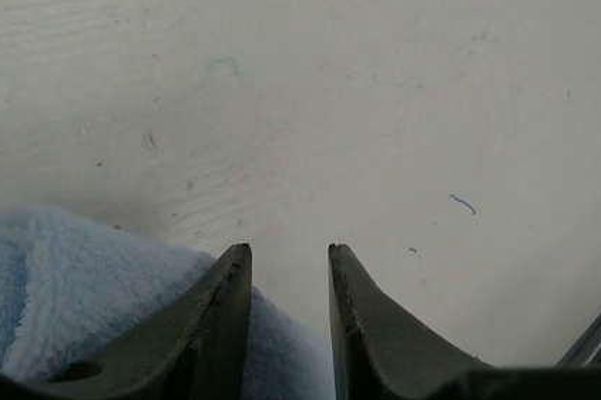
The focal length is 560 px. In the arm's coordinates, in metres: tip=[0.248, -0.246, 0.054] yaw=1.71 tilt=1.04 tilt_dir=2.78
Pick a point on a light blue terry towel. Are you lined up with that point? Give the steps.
Light blue terry towel: at (19, 292)
Spot straight below the gripper: (202, 235)
Error right in the image ≈ -0.060 m
Error up in the image ≈ -0.008 m
Image right, in the arm's axes = (cos(yaw), sin(yaw)) = (cos(1.71), sin(1.71)) = (-0.139, 0.990)
Image up, in the arm's axes = (-sin(yaw), cos(yaw)) = (-0.990, -0.139)
Move = error right * image right + error up * image up = -0.060 * (-0.139, 0.990) + (-0.008) * (-0.990, -0.139) = (0.016, -0.058) m
Goal = tip + move = (0.248, -0.246) + (0.016, -0.058) = (0.264, -0.304) m
Distance to move = sqrt(0.016^2 + (-0.058)^2) = 0.060 m
Lined up (within 0.02 m)? 0.060 >= 0.02, so no
